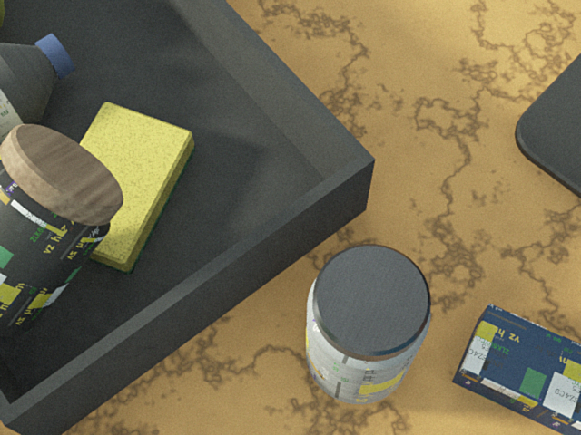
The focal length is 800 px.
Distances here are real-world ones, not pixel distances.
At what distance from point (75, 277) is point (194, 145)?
0.13m

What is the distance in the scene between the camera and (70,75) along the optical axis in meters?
0.61

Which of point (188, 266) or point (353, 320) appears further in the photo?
point (188, 266)

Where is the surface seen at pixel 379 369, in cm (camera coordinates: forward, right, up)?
(41.7, 4.6, -7.9)

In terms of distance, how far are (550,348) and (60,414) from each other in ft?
0.96

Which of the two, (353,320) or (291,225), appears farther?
(291,225)

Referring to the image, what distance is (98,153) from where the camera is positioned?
550 mm

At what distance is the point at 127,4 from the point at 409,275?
34.8cm

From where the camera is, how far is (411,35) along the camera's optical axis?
0.62m

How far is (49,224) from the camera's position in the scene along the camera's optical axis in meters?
0.43

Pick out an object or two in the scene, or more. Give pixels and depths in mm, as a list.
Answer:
- jar (47, 219): 426 mm

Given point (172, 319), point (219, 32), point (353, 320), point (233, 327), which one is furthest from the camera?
point (219, 32)

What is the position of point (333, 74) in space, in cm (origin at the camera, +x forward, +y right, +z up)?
(60.8, 3.3, 10.8)

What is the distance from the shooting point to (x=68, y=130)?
1.924 feet

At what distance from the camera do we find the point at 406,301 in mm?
412

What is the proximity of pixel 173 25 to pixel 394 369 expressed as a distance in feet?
1.10

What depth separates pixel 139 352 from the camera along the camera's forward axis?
47.9cm

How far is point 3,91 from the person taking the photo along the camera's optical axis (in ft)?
1.76
